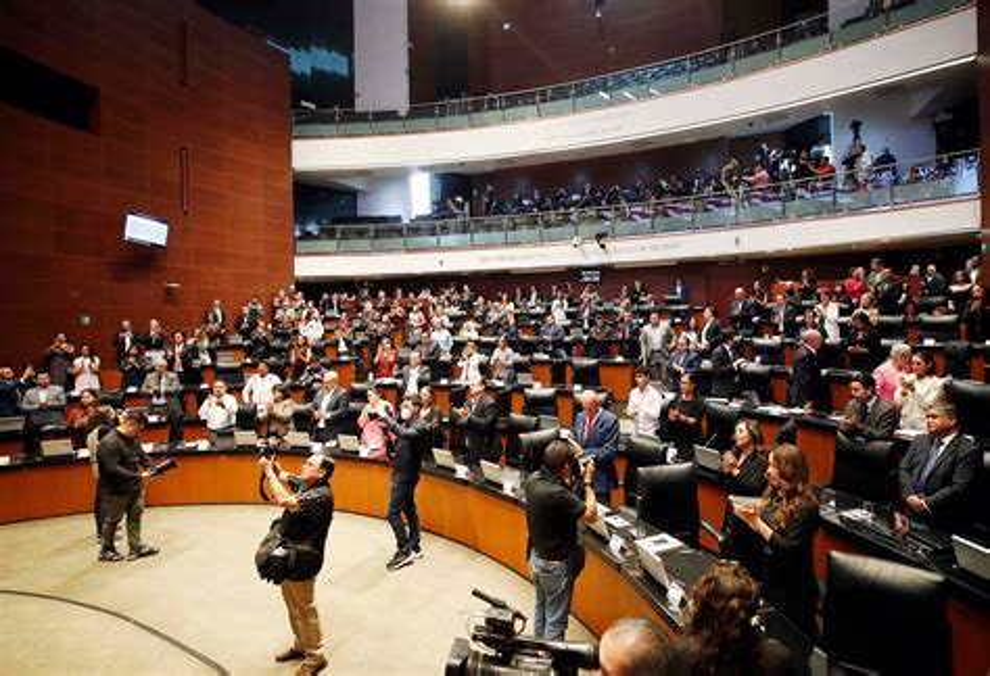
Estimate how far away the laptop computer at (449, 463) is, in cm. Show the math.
Opposite edges: (432, 451), (469, 474)
True size ≈ 43.1 cm
Size in pixels = √((469 − 432)² + (474 − 451)²) = 44 px
Focal length ≈ 630 px
Distance = focal length × true size / size in pixels = 630 × 43.1 / 44 = 617.1 cm
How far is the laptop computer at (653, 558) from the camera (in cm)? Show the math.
Opposite edges: (676, 538), (658, 583)
True size ≈ 26.1 cm
Size in pixels = √((676 − 658)² + (583 − 538)²) = 48 px
Distance = focal length × true size / size in pixels = 630 × 26.1 / 48 = 342.6 cm
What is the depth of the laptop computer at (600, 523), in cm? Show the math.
Opposite edges: (609, 508), (595, 533)
True size ≈ 18.4 cm
Size in pixels = √((609 − 595)² + (533 − 508)²) = 29 px
Distance = focal length × true size / size in pixels = 630 × 18.4 / 29 = 399.7 cm
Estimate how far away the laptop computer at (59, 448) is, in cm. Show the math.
Opposite edges: (40, 448), (73, 445)
True size ≈ 37.5 cm
Size in pixels = √((73 − 40)² + (448 − 445)²) = 33 px
Distance = focal length × true size / size in pixels = 630 × 37.5 / 33 = 715.9 cm
